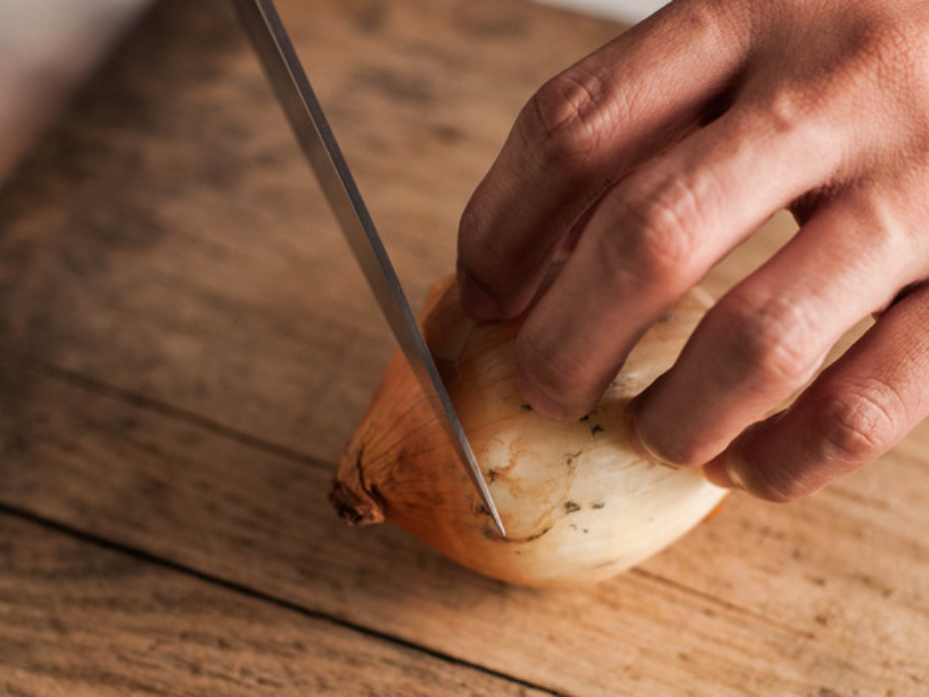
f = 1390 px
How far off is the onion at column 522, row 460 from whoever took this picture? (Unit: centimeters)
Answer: 29.1
